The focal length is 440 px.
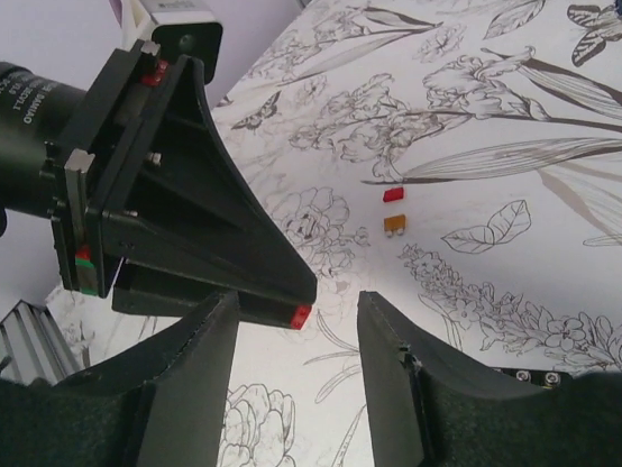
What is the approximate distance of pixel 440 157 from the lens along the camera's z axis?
40.7cm

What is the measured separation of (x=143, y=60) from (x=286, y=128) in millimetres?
398

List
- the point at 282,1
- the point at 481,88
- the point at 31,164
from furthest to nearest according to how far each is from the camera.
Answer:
the point at 282,1 > the point at 481,88 > the point at 31,164

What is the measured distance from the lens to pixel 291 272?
6.90 inches

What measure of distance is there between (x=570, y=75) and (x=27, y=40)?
0.67m

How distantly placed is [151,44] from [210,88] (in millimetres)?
621

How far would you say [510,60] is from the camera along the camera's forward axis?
43.7 cm

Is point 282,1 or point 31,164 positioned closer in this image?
point 31,164

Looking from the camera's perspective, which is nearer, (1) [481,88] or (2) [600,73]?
(2) [600,73]

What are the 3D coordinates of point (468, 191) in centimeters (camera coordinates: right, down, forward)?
(13.0, -3.5, 36.7)

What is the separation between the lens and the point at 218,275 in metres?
0.16

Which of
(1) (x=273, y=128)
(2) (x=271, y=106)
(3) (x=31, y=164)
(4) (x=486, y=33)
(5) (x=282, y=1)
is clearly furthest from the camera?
(5) (x=282, y=1)

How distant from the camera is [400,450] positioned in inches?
3.42

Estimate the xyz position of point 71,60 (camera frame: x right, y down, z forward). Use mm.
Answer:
(-356, -257, 650)

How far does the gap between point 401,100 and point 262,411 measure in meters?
0.35

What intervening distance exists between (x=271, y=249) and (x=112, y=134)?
0.248ft

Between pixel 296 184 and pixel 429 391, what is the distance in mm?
432

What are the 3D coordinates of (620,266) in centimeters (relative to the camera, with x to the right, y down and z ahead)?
(19.1, 2.1, 27.2)

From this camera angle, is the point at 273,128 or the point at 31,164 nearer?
the point at 31,164

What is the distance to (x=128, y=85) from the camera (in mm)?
179

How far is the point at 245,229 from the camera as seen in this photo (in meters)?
0.18

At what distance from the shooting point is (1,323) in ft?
2.22

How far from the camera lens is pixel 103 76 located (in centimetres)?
17.1
